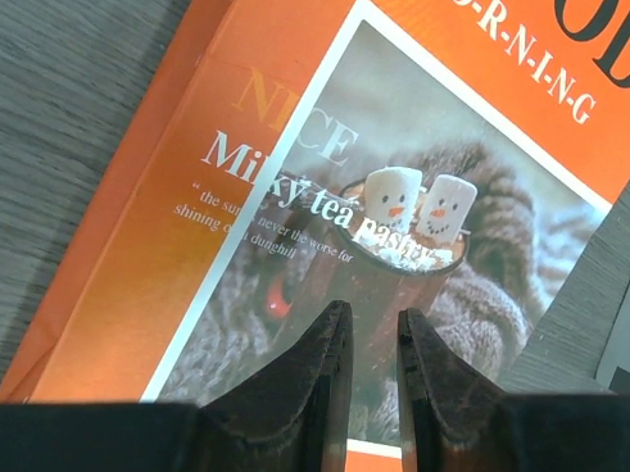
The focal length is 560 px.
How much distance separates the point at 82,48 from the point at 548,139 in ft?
0.501

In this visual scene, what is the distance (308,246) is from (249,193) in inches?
1.05

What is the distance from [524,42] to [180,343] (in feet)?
0.469

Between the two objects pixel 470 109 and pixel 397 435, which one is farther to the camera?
pixel 397 435

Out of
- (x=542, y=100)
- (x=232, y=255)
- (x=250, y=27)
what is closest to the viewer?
(x=250, y=27)

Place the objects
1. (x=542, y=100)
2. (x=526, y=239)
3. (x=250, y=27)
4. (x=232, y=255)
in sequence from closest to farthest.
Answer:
1. (x=250, y=27)
2. (x=232, y=255)
3. (x=542, y=100)
4. (x=526, y=239)

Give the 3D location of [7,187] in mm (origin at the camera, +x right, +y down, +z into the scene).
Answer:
(-81, -13, 157)

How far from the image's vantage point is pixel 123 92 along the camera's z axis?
0.161 metres

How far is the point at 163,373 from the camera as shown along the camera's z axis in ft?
0.538

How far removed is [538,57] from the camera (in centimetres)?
18.1

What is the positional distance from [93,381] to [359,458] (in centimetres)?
10.9

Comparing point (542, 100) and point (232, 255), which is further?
point (542, 100)

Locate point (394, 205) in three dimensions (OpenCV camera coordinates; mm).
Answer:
(26, -10, 179)

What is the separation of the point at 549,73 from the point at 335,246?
9.7cm

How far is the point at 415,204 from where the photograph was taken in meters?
0.182

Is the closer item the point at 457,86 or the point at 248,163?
the point at 248,163

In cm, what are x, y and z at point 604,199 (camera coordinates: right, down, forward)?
(12.1, -1.5, 21.9)

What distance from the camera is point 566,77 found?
18.9 centimetres

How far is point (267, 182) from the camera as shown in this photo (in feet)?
0.513

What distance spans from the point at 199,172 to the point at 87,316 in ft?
0.151

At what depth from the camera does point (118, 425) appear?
0.114ft

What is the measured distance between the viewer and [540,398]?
3.3 cm

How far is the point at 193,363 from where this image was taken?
0.167 metres
